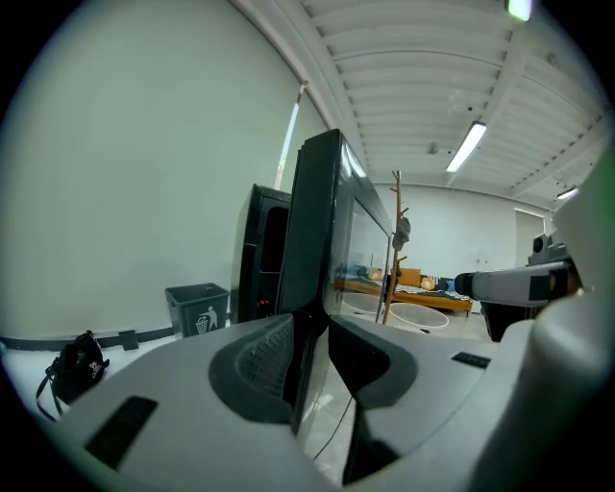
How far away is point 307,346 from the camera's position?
99mm

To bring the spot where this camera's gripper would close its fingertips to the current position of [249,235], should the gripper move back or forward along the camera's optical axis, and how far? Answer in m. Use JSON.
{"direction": "forward", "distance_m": 0.129}

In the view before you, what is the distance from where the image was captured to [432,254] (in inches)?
106.29

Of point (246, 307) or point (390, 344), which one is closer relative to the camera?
point (390, 344)

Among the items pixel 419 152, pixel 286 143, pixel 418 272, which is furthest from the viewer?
pixel 418 272

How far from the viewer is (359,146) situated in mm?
2266

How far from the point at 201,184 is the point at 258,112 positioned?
2.094 feet

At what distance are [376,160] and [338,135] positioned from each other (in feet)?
11.062

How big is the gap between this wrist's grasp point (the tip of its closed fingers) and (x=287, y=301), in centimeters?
2.7

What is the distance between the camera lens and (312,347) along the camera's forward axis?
100 millimetres

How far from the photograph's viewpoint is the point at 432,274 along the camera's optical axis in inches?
105.00

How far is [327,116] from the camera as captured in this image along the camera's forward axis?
144.2 cm

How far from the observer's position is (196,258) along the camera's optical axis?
2.017 ft

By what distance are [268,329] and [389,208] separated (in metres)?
3.781

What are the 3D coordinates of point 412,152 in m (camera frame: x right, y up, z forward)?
(1.897, 1.691, 2.095)

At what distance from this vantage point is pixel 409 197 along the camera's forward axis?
2.988 meters

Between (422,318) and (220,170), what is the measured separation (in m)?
2.216

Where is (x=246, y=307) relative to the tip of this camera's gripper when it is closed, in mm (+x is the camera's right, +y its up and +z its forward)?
(-122, -61, 126)

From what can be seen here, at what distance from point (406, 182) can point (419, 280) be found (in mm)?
2240

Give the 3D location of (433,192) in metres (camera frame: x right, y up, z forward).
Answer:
(2.926, 1.204, 2.721)

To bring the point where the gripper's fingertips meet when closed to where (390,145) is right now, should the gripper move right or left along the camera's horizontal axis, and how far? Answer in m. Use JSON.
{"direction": "right", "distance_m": 1.431}

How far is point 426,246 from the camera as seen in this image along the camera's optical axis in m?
2.782

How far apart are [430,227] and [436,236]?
269 millimetres

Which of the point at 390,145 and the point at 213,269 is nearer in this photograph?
the point at 213,269

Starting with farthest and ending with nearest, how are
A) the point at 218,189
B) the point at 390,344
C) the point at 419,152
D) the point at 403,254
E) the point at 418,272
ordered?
1. the point at 403,254
2. the point at 418,272
3. the point at 419,152
4. the point at 218,189
5. the point at 390,344

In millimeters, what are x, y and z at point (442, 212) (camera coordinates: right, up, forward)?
(3050, 707, 2627)

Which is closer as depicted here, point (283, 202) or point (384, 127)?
point (283, 202)
